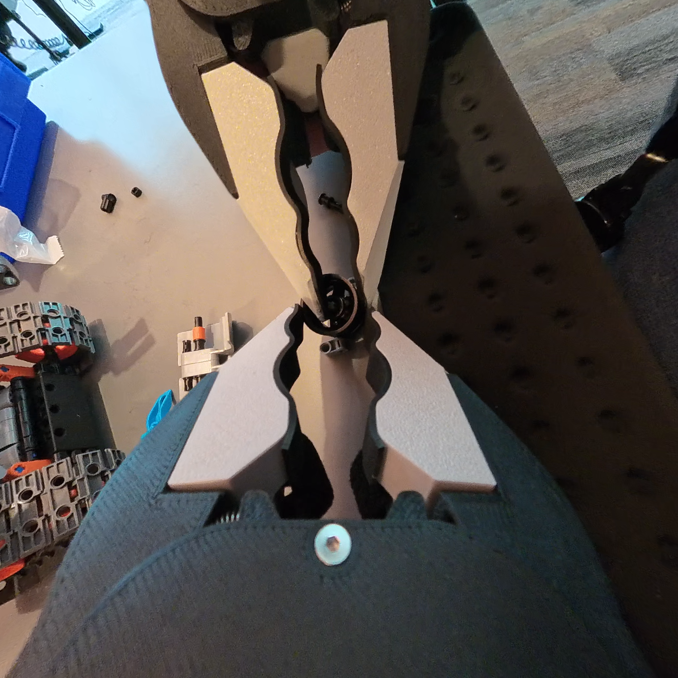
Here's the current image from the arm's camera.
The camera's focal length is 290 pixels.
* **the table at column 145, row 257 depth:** 23.4 cm
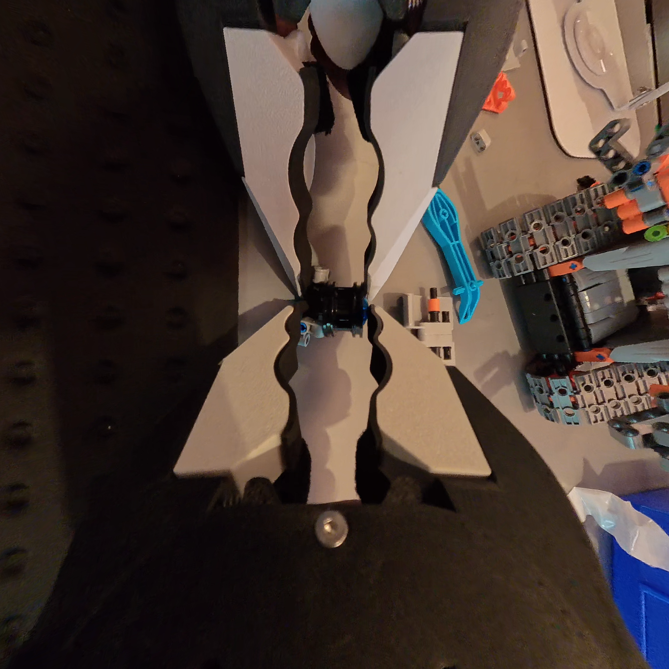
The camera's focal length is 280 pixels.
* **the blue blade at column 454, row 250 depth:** 19.9 cm
